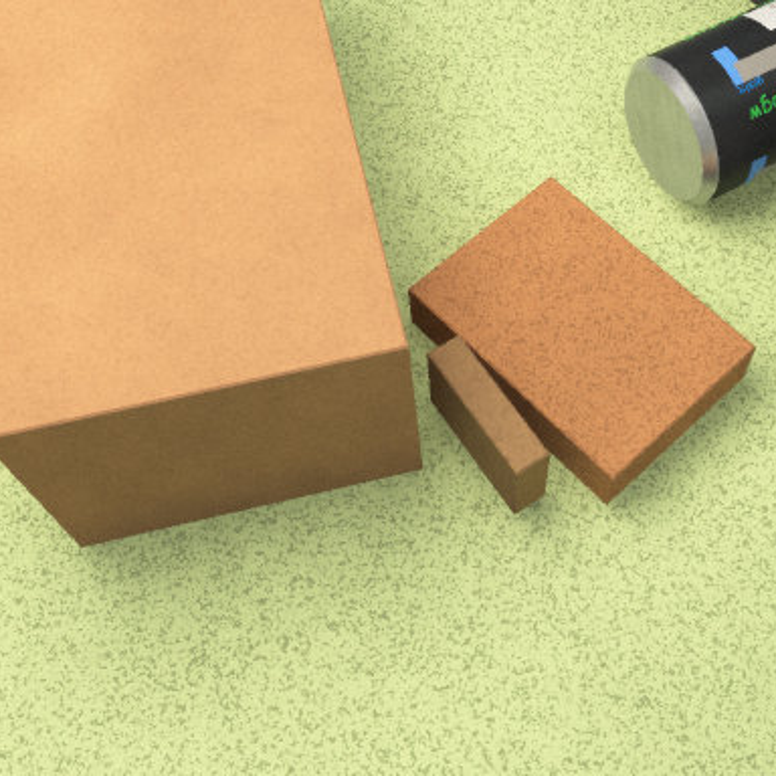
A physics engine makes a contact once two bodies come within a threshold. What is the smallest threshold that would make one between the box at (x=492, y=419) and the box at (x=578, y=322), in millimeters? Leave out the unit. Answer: 5
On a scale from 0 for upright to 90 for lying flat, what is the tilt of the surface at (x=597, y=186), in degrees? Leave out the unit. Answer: 90
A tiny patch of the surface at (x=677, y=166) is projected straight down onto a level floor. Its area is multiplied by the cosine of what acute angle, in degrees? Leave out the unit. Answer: 90
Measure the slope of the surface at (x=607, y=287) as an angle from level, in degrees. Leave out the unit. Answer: 0
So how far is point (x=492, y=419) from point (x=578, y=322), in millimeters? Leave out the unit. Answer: 61
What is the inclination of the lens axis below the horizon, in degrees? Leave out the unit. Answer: 63
